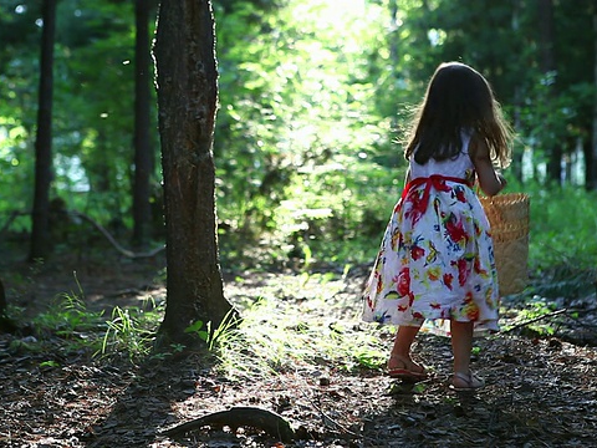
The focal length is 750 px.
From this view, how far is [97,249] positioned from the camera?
13273 millimetres

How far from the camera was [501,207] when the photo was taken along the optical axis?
4.64 m

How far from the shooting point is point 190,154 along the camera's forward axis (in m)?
5.16

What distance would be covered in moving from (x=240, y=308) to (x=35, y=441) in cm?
319

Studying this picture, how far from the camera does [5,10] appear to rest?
17884 millimetres

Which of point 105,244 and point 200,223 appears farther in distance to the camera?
point 105,244

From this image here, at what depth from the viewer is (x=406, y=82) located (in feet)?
92.0

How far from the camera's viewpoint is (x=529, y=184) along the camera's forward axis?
17.0 meters

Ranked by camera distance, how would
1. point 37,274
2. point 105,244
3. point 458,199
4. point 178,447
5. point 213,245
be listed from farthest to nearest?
point 105,244 > point 37,274 > point 213,245 > point 458,199 > point 178,447

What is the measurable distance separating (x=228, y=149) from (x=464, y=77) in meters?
9.42

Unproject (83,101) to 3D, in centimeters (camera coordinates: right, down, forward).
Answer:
(-583, -333, 2005)

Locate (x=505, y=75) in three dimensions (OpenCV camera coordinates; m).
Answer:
(7.08, -5.09, 25.92)

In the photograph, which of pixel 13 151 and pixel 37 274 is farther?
pixel 13 151

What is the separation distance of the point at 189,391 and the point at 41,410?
85 centimetres

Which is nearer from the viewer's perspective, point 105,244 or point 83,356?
point 83,356

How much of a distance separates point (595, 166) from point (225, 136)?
542 inches

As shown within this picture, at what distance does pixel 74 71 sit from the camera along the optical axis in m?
20.0

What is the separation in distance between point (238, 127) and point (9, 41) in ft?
28.4

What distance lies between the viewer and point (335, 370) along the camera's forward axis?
509 cm

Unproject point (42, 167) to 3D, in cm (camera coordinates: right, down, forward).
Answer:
(-395, -87, 1137)

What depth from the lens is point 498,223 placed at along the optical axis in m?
4.66

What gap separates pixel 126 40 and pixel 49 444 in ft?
47.3

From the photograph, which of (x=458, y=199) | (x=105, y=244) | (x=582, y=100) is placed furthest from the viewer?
(x=582, y=100)
